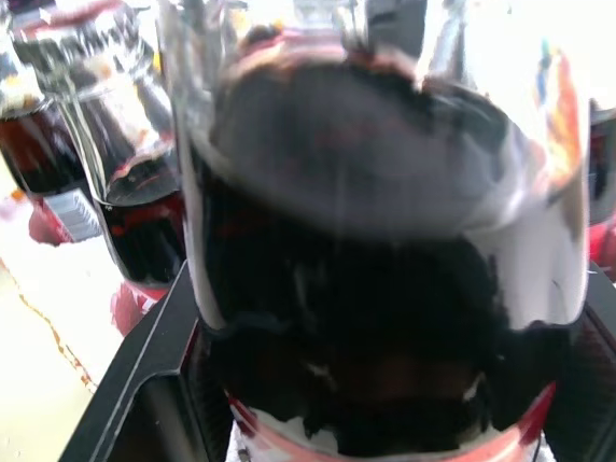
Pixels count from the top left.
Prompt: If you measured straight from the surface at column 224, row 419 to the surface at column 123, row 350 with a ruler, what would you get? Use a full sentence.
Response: Between the surface at column 224, row 419 and the surface at column 123, row 350, the distance is 19 mm.

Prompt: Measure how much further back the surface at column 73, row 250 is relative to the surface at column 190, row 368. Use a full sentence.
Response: The extra depth of the surface at column 73, row 250 over the surface at column 190, row 368 is 131 mm.

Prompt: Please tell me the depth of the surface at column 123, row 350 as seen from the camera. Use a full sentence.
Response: Measured from the camera, the surface at column 123, row 350 is 62 mm away.

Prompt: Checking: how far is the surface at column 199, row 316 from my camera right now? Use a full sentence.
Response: The estimated depth of the surface at column 199, row 316 from the camera is 64 mm.

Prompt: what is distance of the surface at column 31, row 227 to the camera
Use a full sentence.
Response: From where the picture was taken, the surface at column 31, row 227 is about 211 mm away.

